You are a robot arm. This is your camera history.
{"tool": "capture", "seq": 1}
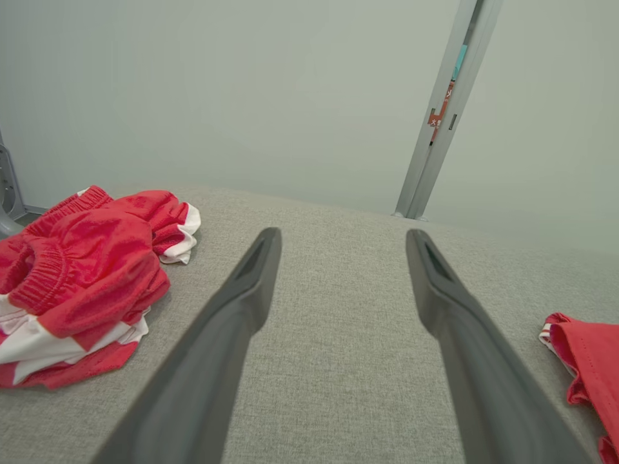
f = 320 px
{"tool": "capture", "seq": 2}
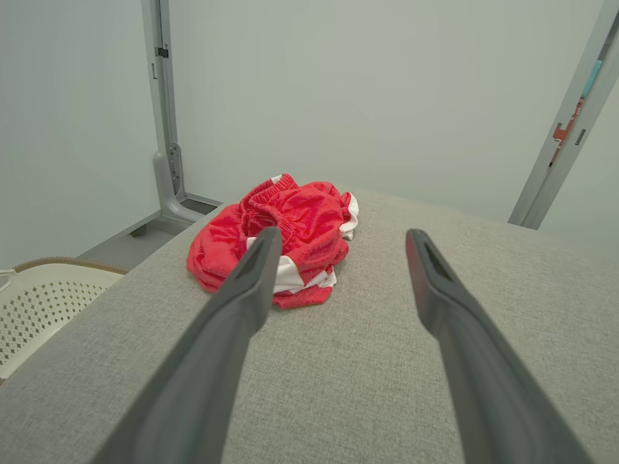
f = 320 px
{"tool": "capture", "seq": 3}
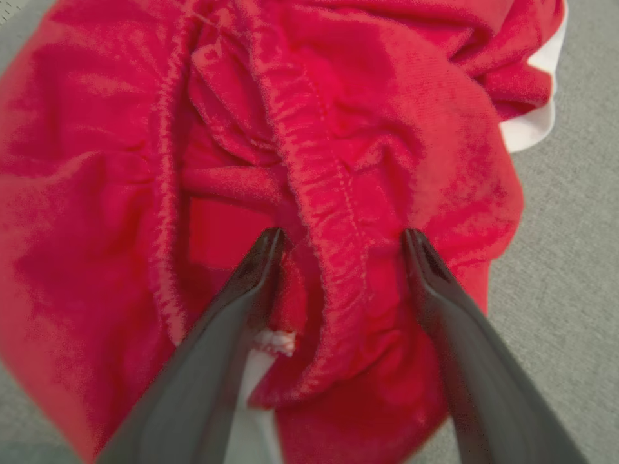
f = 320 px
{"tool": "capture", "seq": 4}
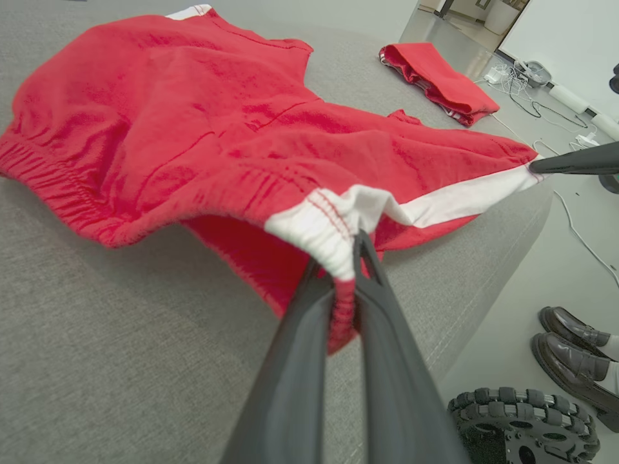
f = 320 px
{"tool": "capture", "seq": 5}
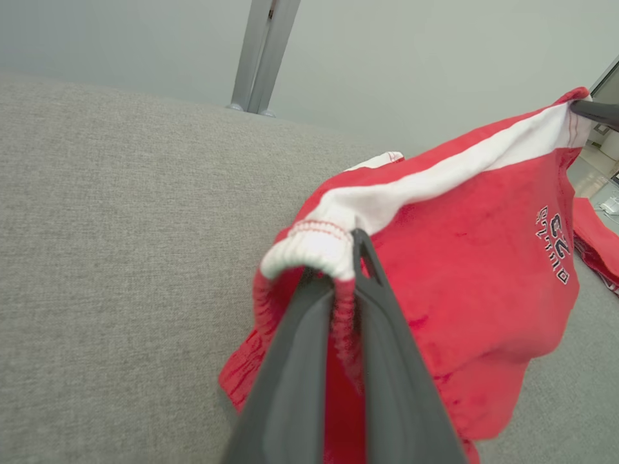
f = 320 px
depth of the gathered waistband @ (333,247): 77 mm
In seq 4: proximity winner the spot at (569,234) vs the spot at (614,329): the spot at (614,329)
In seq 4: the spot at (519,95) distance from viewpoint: 2335 mm
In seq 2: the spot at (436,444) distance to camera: 197 mm
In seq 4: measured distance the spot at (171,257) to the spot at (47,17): 267 mm
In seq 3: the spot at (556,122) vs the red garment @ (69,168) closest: the red garment @ (69,168)
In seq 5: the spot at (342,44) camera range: 603 mm
